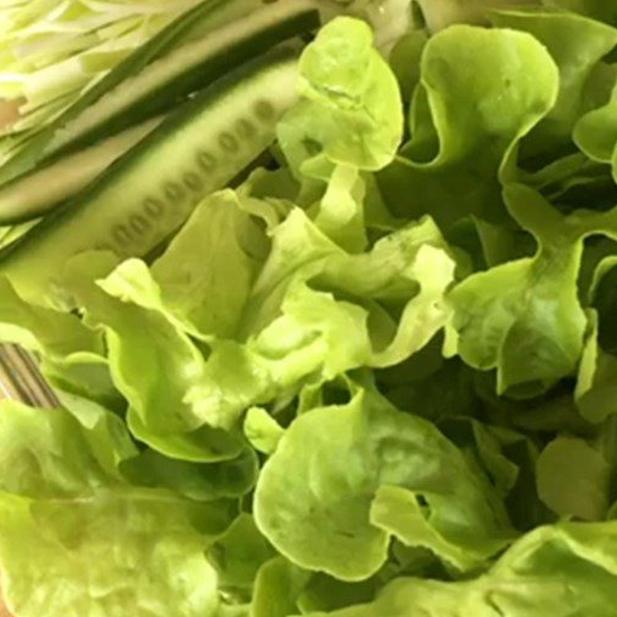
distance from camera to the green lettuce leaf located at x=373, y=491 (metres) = 0.410
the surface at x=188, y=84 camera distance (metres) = 0.516
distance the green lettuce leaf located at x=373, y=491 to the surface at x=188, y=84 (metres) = 0.136
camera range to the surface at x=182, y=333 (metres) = 0.428
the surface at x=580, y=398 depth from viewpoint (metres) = 0.424
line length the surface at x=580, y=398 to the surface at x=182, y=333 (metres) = 0.077
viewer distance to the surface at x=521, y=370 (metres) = 0.424
